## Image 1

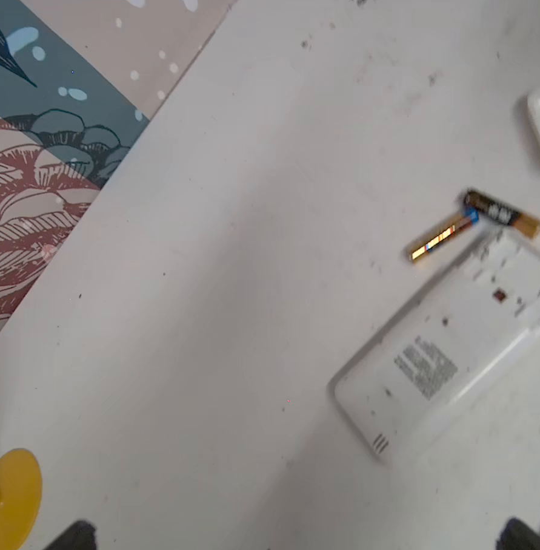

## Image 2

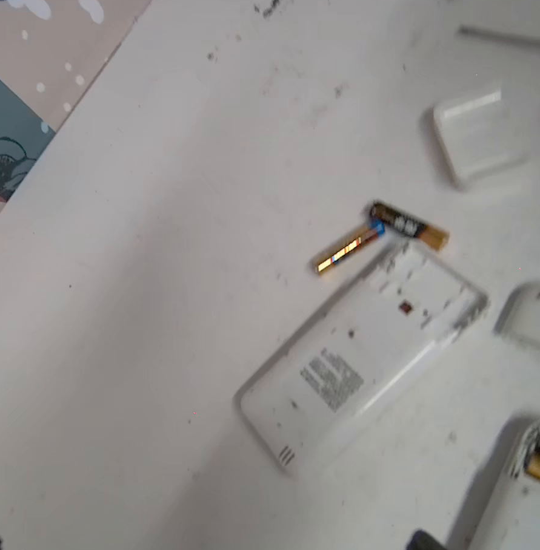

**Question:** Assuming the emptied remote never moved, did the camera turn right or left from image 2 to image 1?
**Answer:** Left.

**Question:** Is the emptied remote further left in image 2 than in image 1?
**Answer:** Yes.

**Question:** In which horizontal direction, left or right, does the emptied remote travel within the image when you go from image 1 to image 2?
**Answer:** Left.

